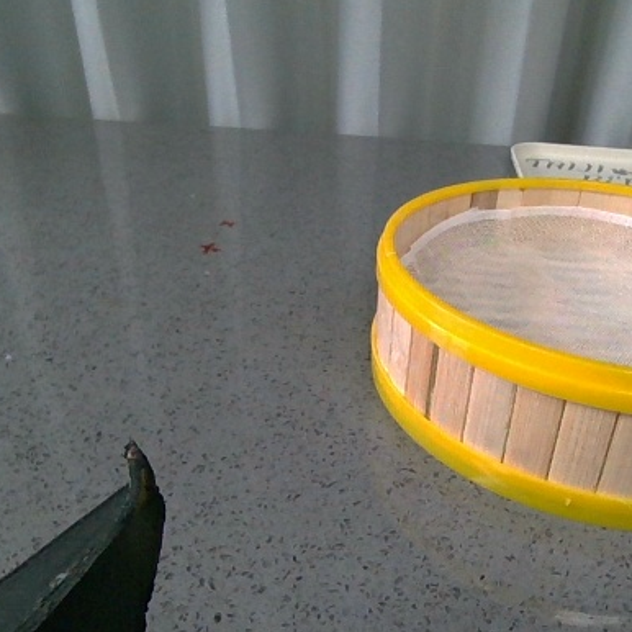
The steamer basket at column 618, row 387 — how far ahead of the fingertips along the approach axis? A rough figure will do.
Around 10 cm
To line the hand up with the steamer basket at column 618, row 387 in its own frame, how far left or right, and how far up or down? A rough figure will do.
Right 7 cm; down 4 cm
